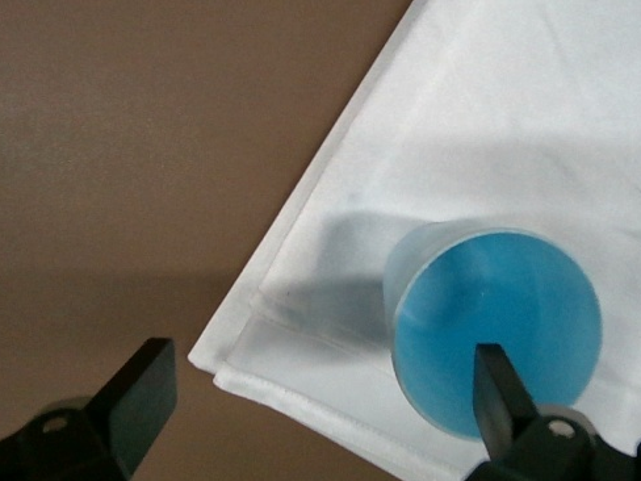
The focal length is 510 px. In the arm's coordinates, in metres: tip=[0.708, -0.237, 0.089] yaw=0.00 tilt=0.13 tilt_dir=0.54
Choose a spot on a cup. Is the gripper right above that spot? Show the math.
Cup: at (465, 283)
Spot straight below the gripper: (316, 297)
Error right in the picture ≈ 0.076 m
Error up in the picture ≈ 0.004 m
Picture right, in the arm's axes = (cos(yaw), sin(yaw)) = (cos(0.00), sin(0.00)) = (1.000, 0.000)
Picture up, in the arm's axes = (-sin(yaw), cos(yaw)) = (0.000, 1.000)
Move = error right × picture right + error up × picture up = 0.076 × (1.000, 0.000) + 0.004 × (0.000, 1.000) = (0.076, 0.004) m
Target = tip + move = (0.708, -0.237) + (0.076, 0.004) = (0.784, -0.233) m
Distance to move = √(0.076² + 0.004²) = 0.076 m
Lined up (within 0.02 m)? 0.076 ≥ 0.02, so no
